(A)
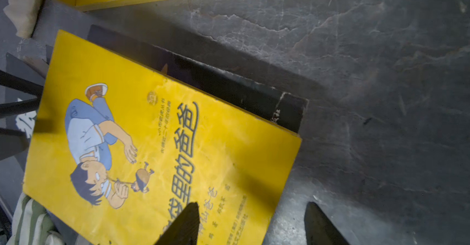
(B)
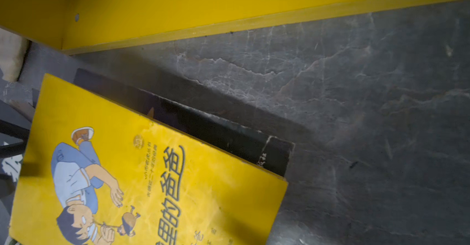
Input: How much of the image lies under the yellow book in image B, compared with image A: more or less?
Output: less
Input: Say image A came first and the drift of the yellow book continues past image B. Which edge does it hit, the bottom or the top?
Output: the bottom
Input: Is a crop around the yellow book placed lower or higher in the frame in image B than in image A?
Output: lower
